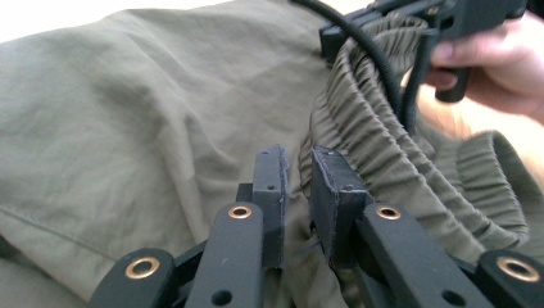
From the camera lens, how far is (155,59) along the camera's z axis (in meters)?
0.164

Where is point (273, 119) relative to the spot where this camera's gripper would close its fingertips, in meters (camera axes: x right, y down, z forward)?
(-0.008, -0.030, 0.066)

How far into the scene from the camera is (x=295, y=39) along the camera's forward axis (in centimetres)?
21.6

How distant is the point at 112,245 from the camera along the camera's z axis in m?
0.113

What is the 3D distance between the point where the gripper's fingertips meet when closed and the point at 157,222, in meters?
0.066

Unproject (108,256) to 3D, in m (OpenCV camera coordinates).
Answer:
(-0.063, 0.039, 0.107)

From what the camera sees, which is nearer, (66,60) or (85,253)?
(85,253)

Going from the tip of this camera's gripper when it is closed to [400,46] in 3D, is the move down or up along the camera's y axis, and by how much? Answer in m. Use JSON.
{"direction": "up", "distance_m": 0.074}

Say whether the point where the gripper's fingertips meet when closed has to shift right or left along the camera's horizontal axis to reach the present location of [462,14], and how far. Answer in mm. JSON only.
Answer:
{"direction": "right", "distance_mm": 108}

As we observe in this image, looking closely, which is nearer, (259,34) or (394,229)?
(394,229)

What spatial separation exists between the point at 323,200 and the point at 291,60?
148 millimetres

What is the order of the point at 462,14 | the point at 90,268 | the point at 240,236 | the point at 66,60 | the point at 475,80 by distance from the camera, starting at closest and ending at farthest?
1. the point at 240,236
2. the point at 90,268
3. the point at 66,60
4. the point at 462,14
5. the point at 475,80

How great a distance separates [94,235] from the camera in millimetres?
112

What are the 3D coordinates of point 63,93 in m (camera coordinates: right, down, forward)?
(-0.099, -0.029, 0.131)

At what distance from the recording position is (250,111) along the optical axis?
0.178 meters

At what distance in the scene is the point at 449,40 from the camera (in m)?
0.183

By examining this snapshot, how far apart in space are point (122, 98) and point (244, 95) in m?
0.072

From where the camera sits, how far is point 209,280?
0.051 meters

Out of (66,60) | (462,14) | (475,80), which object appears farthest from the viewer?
(475,80)

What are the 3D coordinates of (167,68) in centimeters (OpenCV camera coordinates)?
(-6.2, -5.1, 16.6)

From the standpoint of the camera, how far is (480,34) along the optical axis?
0.598 feet

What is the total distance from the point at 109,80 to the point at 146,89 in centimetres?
1.9

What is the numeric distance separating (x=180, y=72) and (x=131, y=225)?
0.310ft

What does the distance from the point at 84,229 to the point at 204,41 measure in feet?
0.441

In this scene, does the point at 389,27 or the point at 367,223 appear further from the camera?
the point at 389,27

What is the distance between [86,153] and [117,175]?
0.017 meters

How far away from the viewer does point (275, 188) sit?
0.078 metres
